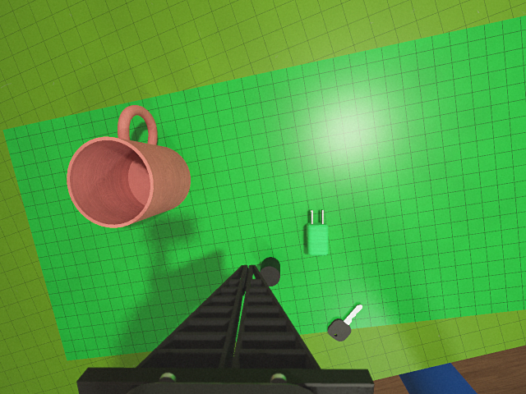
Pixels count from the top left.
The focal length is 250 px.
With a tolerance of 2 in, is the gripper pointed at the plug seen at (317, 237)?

no

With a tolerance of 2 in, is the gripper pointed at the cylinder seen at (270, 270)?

no

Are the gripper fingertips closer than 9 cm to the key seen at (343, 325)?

no

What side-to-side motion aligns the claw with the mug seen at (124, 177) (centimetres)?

It comes to 16.7 cm to the left.

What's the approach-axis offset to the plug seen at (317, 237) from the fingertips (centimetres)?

12.4 cm more.

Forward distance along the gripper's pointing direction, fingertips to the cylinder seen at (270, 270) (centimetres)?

Estimated 11.0 cm.

